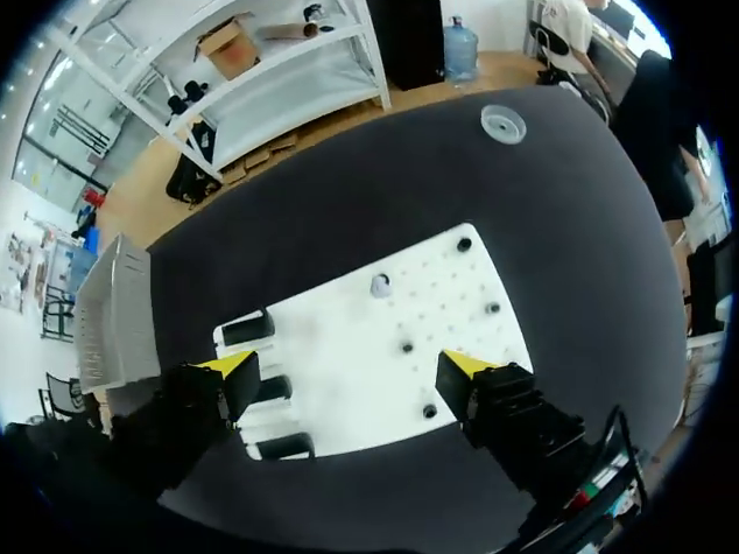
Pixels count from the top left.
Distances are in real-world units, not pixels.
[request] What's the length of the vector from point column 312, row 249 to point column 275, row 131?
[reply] About 1273 millimeters.
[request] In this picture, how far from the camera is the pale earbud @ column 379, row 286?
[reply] About 185 millimeters.
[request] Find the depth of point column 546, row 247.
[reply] About 204 millimeters.
